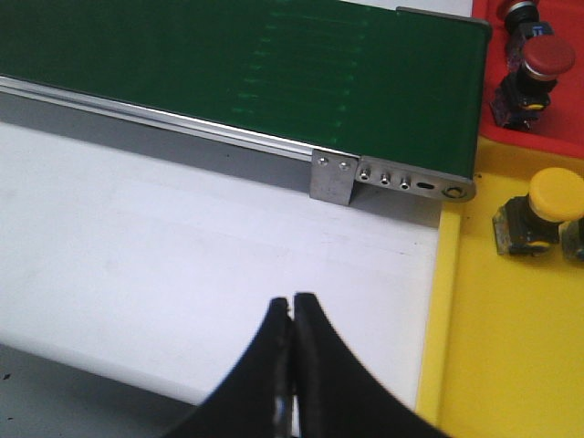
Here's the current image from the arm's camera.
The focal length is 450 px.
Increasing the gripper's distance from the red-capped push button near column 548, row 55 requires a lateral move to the left.
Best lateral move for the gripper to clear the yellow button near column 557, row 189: left.
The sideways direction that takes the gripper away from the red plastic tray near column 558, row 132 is left.
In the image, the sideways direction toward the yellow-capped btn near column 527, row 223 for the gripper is right.
